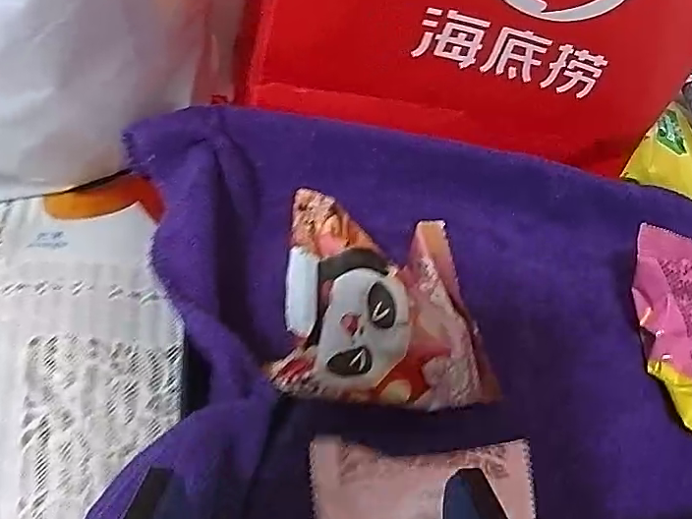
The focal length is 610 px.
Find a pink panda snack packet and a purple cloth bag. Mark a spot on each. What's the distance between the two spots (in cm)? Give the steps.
Pink panda snack packet: pixel (376, 330), depth ≈ 19.6 cm
Purple cloth bag: pixel (628, 490), depth ≈ 23.1 cm
Difference across the image ≈ 13.5 cm
Depth difference = 23.1 - 19.6 = 3.5 cm
Straight-line distance = √(difference across the image² + depth difference²) = √(13.5² + 3.5²) = 13.9 cm
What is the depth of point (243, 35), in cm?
28.9
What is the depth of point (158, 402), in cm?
21.1
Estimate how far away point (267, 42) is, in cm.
23.5
